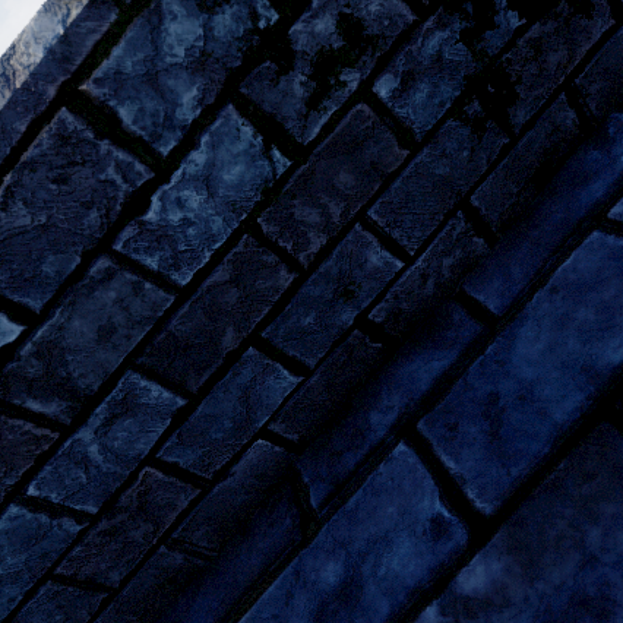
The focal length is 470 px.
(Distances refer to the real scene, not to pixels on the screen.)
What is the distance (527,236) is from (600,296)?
27 centimetres

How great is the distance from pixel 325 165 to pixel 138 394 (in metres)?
0.63

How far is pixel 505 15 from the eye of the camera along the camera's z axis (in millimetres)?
909

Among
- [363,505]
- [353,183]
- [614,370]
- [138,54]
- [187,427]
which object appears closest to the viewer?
[138,54]

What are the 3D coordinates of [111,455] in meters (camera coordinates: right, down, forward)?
(-0.44, 0.31, 1.11)

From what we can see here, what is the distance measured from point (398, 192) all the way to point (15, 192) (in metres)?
0.73

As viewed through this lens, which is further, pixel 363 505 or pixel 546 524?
pixel 363 505

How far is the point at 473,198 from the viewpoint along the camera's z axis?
1.09m

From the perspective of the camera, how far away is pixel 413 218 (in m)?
1.06

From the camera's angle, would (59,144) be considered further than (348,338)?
No

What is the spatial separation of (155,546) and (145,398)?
1.48 feet

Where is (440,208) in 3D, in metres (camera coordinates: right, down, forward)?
(0.31, -0.25, 1.08)

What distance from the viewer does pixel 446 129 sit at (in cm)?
99

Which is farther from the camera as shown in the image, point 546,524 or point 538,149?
point 538,149

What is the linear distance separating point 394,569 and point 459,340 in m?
0.49

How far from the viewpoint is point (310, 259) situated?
40.7 inches

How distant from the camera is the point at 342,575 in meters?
1.03

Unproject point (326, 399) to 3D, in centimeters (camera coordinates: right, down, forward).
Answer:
(4, 22, 123)

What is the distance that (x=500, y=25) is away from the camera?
0.92m

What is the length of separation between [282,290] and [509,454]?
1.84 ft

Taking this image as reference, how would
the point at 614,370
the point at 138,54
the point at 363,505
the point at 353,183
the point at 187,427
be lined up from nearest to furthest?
1. the point at 138,54
2. the point at 614,370
3. the point at 353,183
4. the point at 363,505
5. the point at 187,427

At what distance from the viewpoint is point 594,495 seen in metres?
0.77

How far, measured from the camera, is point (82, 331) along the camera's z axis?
0.96 m
